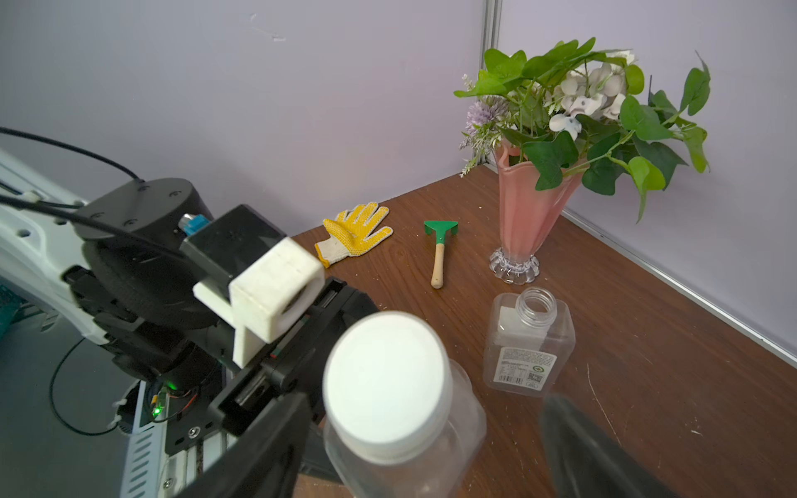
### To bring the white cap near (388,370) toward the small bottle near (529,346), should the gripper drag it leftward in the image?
No

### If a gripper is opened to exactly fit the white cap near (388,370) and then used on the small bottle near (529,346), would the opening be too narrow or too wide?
Too narrow

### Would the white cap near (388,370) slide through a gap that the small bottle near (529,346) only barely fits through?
Yes

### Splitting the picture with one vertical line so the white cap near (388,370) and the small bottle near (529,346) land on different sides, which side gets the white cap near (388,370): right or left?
Left

